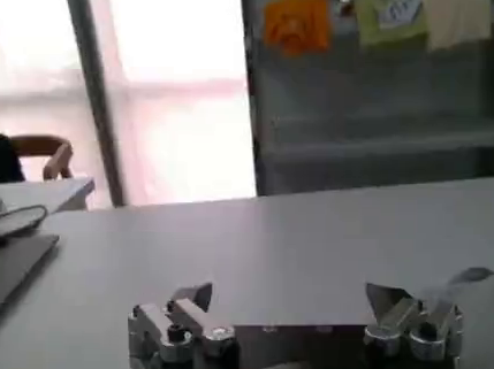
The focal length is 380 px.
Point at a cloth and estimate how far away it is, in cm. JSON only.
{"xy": [456, 6], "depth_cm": 104.8}
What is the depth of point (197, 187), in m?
1.82
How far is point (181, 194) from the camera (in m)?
1.83
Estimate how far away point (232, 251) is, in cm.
47.4
